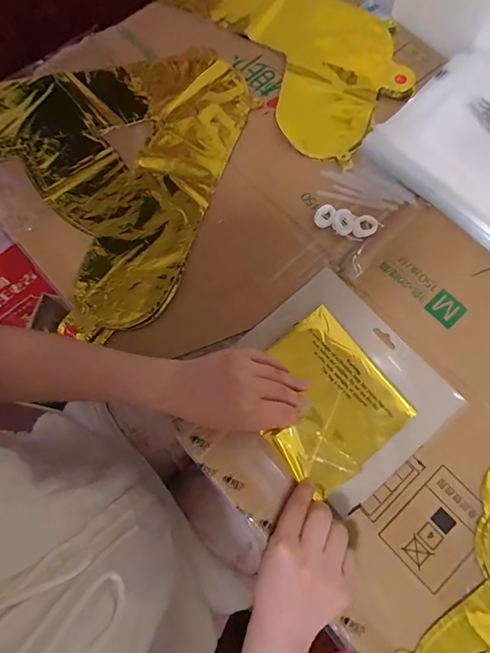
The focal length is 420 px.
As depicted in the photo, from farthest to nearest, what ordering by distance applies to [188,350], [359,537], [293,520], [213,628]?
[213,628] > [188,350] > [359,537] > [293,520]

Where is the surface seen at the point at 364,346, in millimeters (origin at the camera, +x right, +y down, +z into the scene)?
(124, 20, 433)

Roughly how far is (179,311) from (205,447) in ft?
0.478

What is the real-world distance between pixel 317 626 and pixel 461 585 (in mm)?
139

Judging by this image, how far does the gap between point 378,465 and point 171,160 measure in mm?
416

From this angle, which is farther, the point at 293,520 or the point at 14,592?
the point at 293,520

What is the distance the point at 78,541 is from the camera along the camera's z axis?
306mm

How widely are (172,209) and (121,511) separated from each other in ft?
1.079

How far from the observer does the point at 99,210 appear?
19.55 inches

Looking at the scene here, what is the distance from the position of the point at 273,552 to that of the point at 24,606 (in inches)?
6.87

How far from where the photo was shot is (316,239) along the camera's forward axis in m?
0.472

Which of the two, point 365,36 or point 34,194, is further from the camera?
point 365,36

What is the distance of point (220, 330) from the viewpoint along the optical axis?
1.463 ft

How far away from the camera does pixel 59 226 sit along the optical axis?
49.7cm

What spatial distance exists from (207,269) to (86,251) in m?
0.144

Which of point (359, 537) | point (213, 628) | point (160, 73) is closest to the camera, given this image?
point (359, 537)

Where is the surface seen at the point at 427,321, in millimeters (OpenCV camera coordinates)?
(193, -6, 441)

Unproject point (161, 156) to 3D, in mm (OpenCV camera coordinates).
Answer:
(-103, -210, 516)

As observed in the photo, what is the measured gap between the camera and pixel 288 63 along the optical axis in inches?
21.52

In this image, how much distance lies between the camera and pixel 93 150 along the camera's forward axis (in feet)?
1.719

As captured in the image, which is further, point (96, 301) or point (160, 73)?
point (160, 73)

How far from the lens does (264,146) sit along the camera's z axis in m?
0.518

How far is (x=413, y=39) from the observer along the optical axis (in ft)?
1.891
